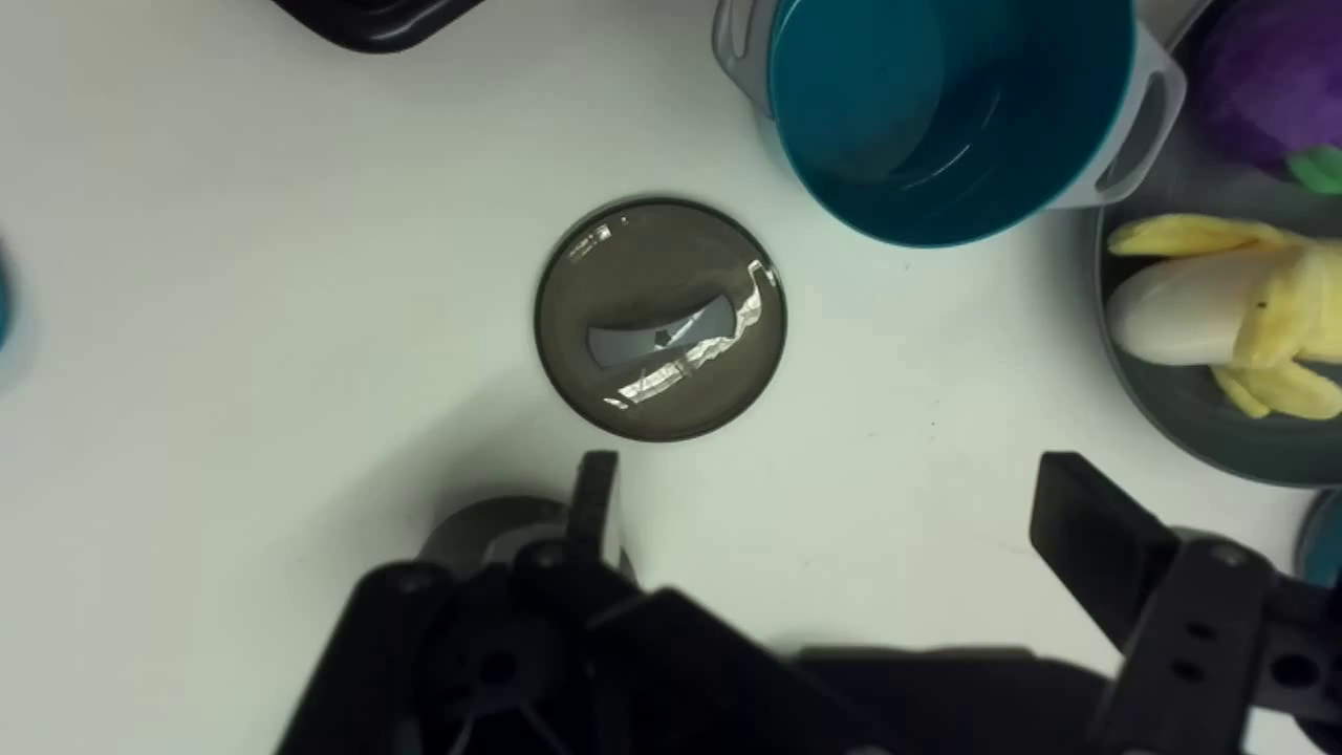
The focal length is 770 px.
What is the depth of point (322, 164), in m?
0.319
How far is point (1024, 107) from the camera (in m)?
0.284
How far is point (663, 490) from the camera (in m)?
0.381
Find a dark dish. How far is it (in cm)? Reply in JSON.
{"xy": [1174, 404], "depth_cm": 35.1}
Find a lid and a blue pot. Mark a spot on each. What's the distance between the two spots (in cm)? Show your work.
Lid: at (659, 319), depth: about 34.4 cm
Blue pot: at (948, 115), depth: about 31.5 cm
Offset across the image: about 14.4 cm
Depth offset = 34.4 - 31.5 = 2.9 cm
Total distance = sqrt(offset across the image^2 + depth offset^2) = sqrt(14.4^2 + 2.9^2) = 14.7 cm
